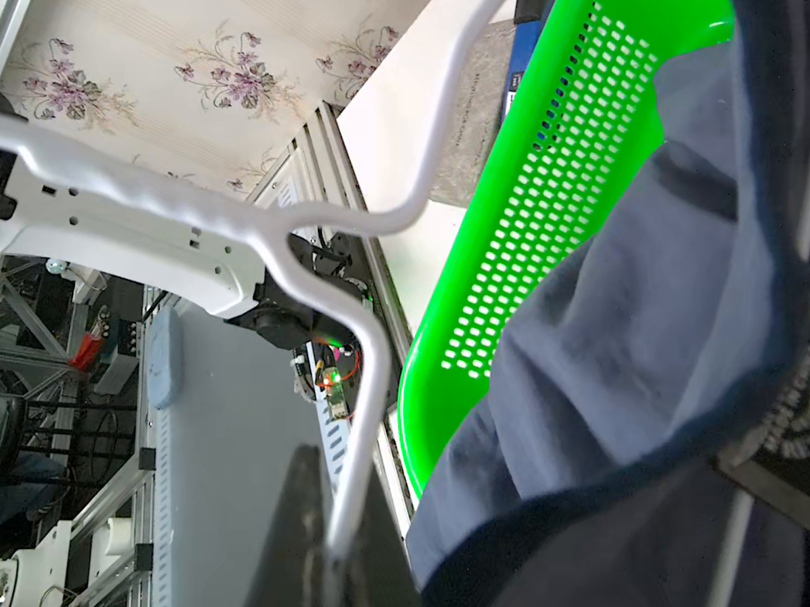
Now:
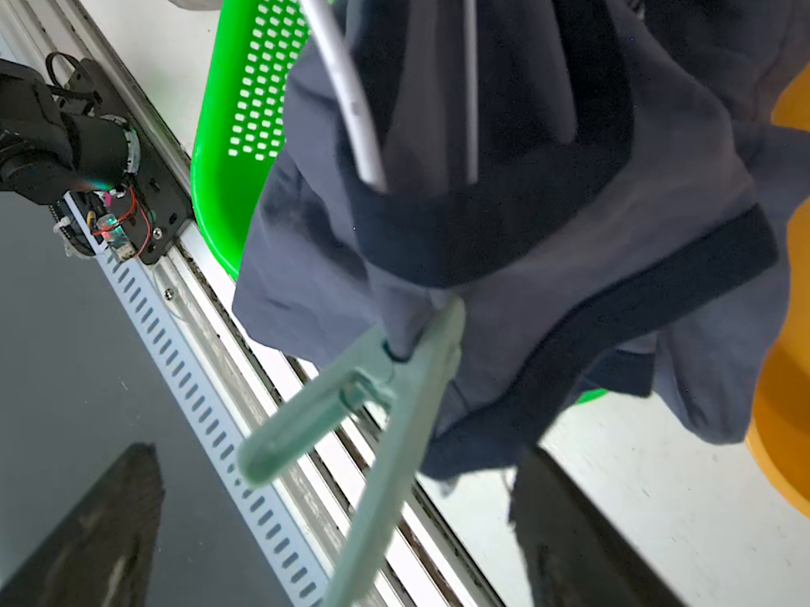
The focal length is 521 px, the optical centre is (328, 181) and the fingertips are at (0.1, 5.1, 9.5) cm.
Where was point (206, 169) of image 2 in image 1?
[417, 379]
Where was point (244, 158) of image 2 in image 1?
[456, 373]
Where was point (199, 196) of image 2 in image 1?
[405, 400]
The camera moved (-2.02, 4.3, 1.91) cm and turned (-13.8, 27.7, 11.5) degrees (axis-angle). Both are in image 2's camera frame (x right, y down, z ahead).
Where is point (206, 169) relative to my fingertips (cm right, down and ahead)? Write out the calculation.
Match in image 1: (417, 379)
Lens distortion: small, but non-square pixels can throw off triangulation
Depth by eye ≈ 32.5 cm
Right of the camera = (x − centre x) × depth / focal length = (206 − 328) × 32.5 / 521 = -7.6 cm
Down from the camera = (y − centre y) × depth / focal length = (169 − 181) × 32.5 / 521 = -0.7 cm
Offset = (right, down, depth) − fingertips = (-7.6, -0.7, 32.5) − (0.1, 5.1, 9.5) = (-7.7, -5.8, 23.0) cm
Would closing now pinch that exact spot? no
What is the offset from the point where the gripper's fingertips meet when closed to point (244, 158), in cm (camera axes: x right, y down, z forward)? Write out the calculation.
Match in image 1: (456, 373)
Lens distortion: small, but non-square pixels can throw off triangulation
Depth by eye ≈ 34.4 cm
Right of the camera = (x − centre x) × depth / focal length = (244 − 328) × 34.4 / 521 = -5.5 cm
Down from the camera = (y − centre y) × depth / focal length = (158 − 181) × 34.4 / 521 = -1.5 cm
Offset = (right, down, depth) − fingertips = (-5.5, -1.5, 34.4) − (0.1, 5.1, 9.5) = (-5.6, -6.6, 24.9) cm
Would closing now pinch that exact spot? no
